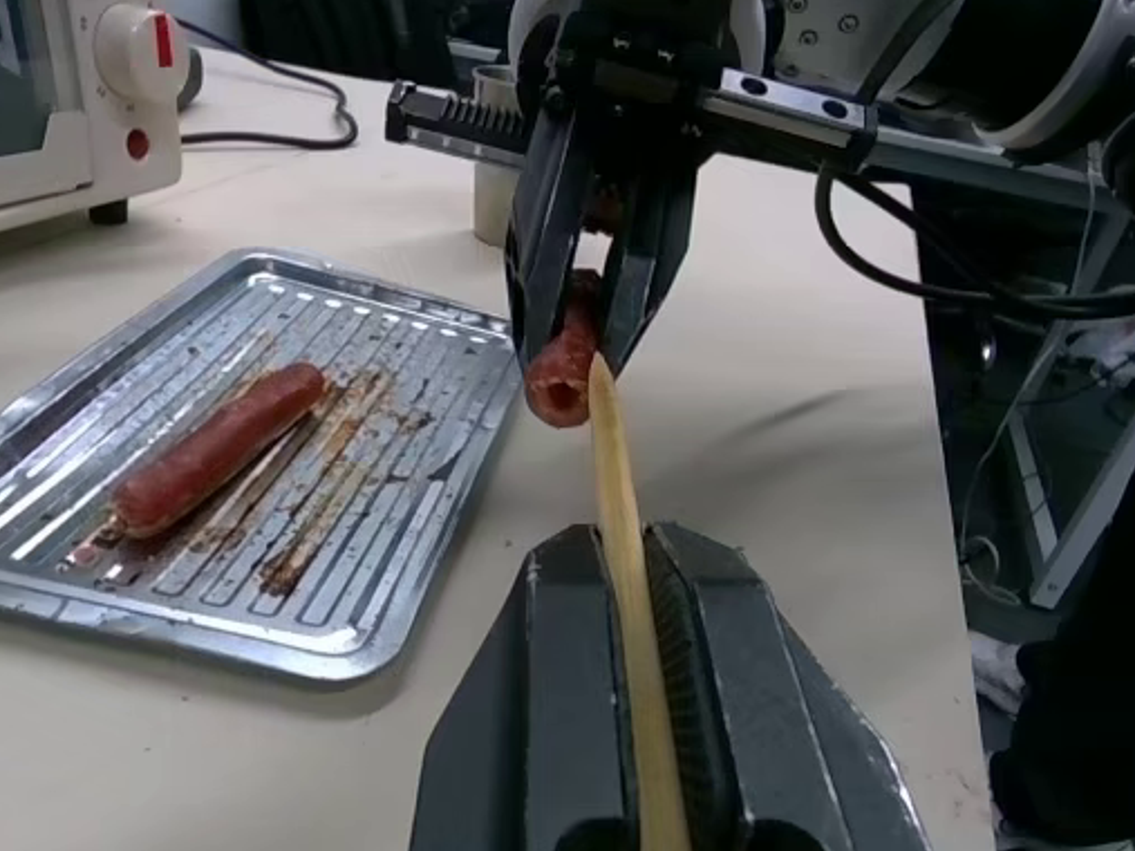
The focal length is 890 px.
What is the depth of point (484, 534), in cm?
26.0
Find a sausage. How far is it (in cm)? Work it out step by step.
Location: (233, 435)
Opposite edges: (200, 423), (237, 471)
Size in the image = sqrt((237 - 200)**2 + (471 - 423)**2) = 61 px
True size ~ 1.8 cm
Distance = focal length * true size / size in the image = 890 * 1.8 / 61 = 26.3 cm
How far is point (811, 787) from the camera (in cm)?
6.2
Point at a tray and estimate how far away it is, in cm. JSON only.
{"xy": [298, 574], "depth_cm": 23.1}
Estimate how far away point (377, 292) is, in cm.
38.3
